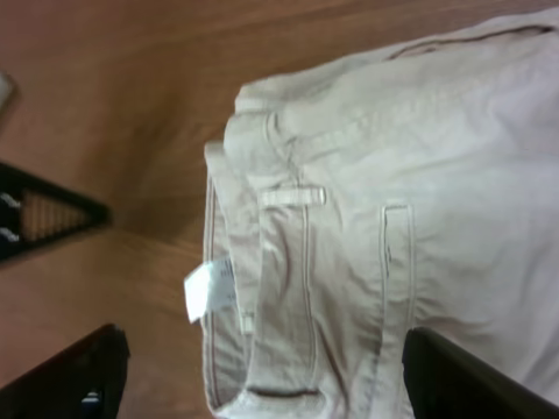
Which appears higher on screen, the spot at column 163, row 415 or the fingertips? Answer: The fingertips
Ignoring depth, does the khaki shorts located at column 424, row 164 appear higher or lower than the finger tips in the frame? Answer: Higher
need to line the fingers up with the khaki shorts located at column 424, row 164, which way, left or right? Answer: Right
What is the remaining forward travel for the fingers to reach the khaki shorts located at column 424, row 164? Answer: Approx. 164 mm
